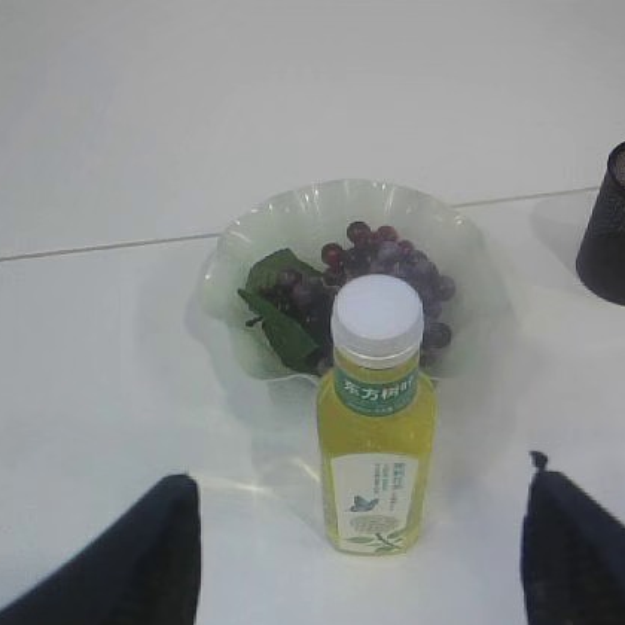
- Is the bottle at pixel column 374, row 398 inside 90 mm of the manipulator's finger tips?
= No
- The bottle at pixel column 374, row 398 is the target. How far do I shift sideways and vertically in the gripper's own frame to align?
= Right 9 mm, then down 75 mm
